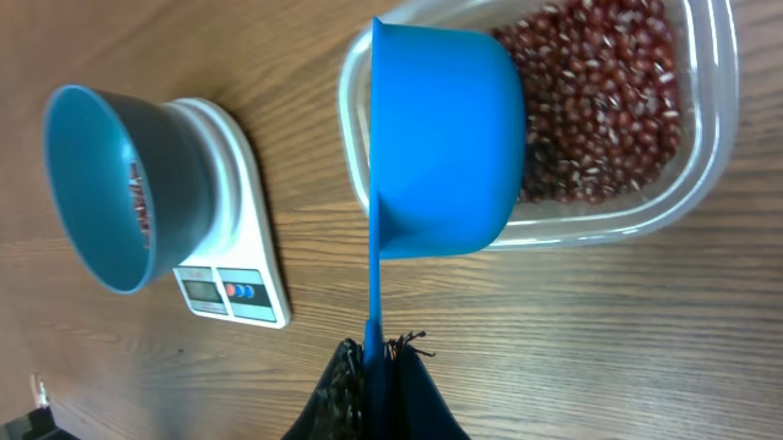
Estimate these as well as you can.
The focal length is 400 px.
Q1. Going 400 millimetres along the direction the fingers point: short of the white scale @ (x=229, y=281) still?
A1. no

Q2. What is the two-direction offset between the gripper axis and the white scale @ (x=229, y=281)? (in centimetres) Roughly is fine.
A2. To center the white scale @ (x=229, y=281) on the tool axis, the gripper moves 16 centimetres left and 15 centimetres down.

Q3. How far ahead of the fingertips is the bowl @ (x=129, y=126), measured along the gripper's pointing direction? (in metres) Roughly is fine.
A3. In the pointing direction, the distance still to close between the jaws and the bowl @ (x=129, y=126) is 0.20 metres.

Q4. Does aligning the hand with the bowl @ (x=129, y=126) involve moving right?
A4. no

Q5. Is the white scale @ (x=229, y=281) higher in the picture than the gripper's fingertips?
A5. Yes.

